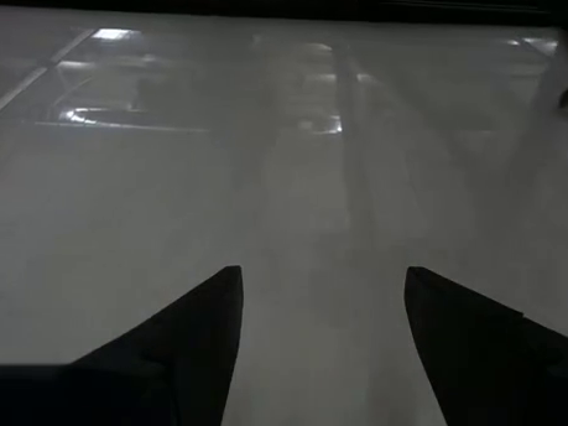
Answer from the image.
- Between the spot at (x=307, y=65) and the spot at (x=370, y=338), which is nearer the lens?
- Closer: the spot at (x=370, y=338)
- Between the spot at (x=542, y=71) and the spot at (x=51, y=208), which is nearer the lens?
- Closer: the spot at (x=51, y=208)
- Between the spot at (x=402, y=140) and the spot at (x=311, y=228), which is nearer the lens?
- Closer: the spot at (x=311, y=228)
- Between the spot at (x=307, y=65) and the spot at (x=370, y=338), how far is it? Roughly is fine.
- Best guess: 23 centimeters.
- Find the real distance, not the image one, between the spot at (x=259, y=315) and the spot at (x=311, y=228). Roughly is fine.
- ~5 centimeters
